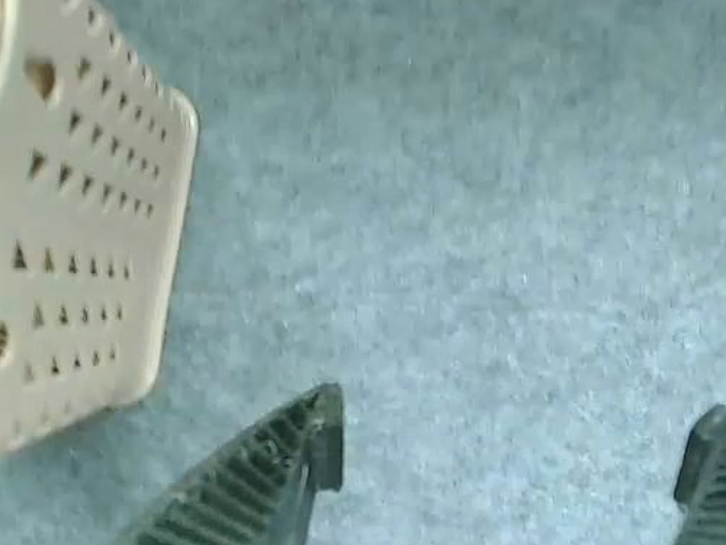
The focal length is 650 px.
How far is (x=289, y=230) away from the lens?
29.4 centimetres

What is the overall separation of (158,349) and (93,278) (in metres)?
0.07

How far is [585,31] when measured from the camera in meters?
0.30

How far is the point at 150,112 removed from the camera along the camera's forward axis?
0.24 metres

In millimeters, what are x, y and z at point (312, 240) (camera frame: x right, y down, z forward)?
(-22, -14, 295)

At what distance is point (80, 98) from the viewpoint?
0.19 metres

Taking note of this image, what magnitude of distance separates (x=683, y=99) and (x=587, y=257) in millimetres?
86

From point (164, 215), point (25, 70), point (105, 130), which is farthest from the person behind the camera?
point (164, 215)

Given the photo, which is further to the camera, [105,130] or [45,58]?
[105,130]

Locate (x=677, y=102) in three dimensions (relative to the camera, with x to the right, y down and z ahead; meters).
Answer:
(0.145, -0.079, 0.299)

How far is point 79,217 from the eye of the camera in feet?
0.67

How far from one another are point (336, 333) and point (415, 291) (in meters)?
0.04

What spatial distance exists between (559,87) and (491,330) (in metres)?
0.12

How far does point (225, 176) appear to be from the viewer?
295mm

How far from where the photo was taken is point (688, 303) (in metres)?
0.30

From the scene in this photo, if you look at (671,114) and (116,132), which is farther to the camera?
(671,114)

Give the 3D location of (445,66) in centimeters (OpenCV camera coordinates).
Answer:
(3.8, -9.4, 29.9)

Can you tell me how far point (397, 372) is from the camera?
29.4 centimetres

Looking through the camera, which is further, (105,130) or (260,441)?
(105,130)

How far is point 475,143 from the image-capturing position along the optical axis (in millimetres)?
297

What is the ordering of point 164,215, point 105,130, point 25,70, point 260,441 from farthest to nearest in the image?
point 164,215 → point 105,130 → point 25,70 → point 260,441

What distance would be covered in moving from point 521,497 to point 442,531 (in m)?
0.04

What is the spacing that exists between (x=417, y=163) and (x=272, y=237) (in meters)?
0.07
